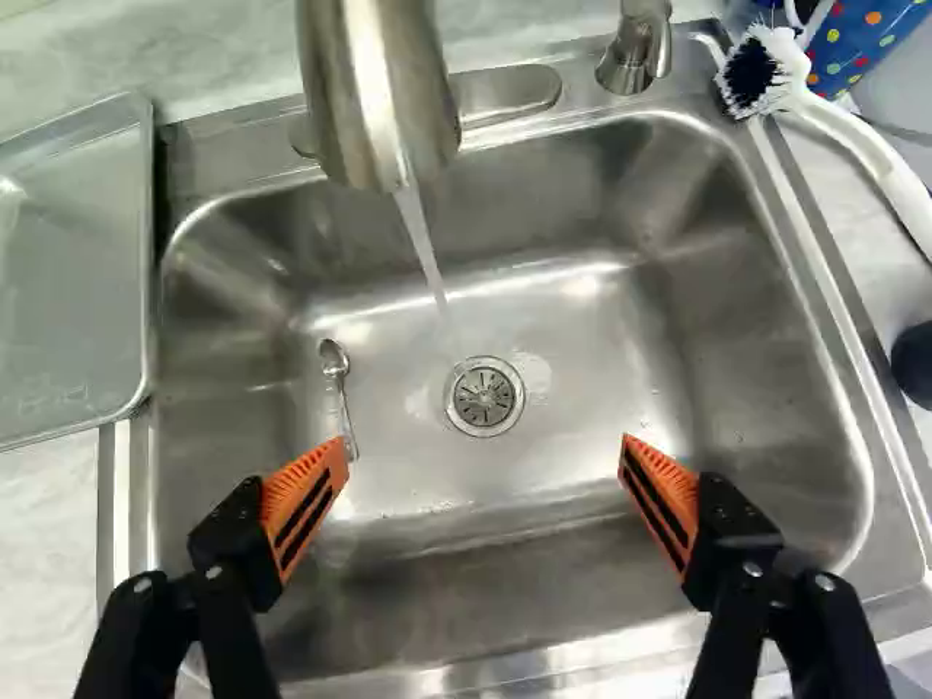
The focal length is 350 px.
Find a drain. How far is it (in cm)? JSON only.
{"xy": [484, 389], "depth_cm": 49.7}
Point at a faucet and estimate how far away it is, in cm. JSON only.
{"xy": [635, 58], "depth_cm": 30.2}
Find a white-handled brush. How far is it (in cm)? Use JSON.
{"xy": [762, 76], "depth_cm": 27.3}
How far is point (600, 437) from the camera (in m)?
0.467
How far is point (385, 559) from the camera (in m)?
0.432
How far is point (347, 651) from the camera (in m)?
0.271
